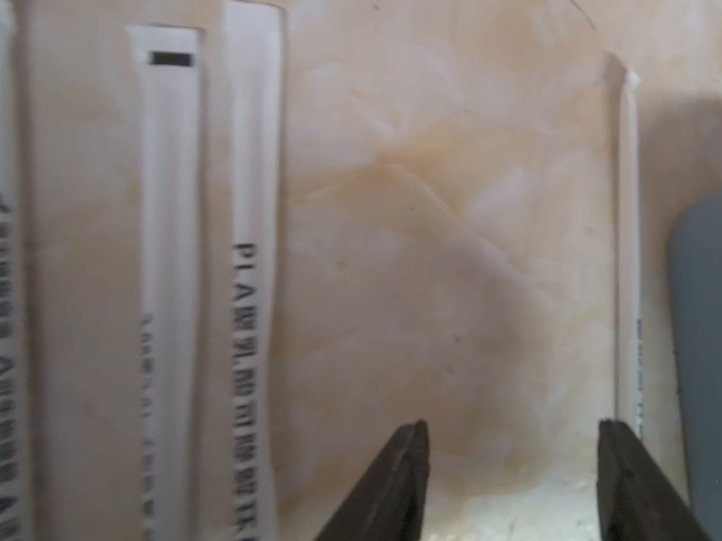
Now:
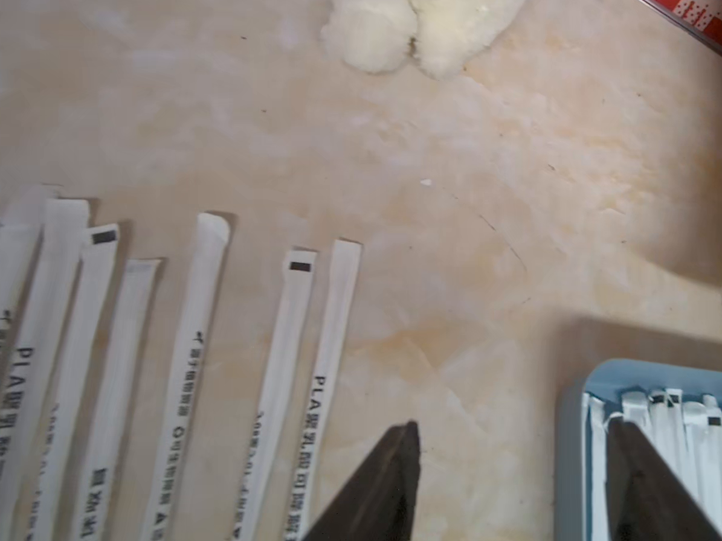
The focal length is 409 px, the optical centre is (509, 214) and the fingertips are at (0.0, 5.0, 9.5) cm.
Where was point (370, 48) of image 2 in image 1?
out of view
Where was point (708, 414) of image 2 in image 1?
out of view
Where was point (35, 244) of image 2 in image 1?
out of view
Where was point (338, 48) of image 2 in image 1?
out of view
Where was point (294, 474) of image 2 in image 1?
[230, 405]
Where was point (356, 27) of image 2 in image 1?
out of view
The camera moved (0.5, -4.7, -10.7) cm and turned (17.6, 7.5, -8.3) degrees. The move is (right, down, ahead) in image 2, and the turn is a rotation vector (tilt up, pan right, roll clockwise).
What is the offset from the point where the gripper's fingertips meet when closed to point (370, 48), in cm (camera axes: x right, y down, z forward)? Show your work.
Same point in image 1: out of view, so can't triangulate
Estimated depth ≈ 25.0 cm
Right of the camera ≈ -8.6 cm
Down from the camera ≈ -9.5 cm
From the fingertips = (right, down, depth) - fingertips = (-8.6, -9.5, 25.0) - (0.0, 5.0, 9.5) = (-8.6, -14.5, 15.5) cm
If I closed now, would that point be between the fingertips? no
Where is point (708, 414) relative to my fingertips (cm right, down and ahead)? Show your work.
Same point in image 1: out of view, so can't triangulate
Estimated depth ≈ 27.5 cm
Right of the camera ≈ 13.4 cm
Down from the camera ≈ 12.6 cm
From the fingertips = (right, down, depth) - fingertips = (13.4, 12.6, 27.5) - (0.0, 5.0, 9.5) = (13.4, 7.6, 18.0) cm
If I closed now, would that point be between the fingertips? no
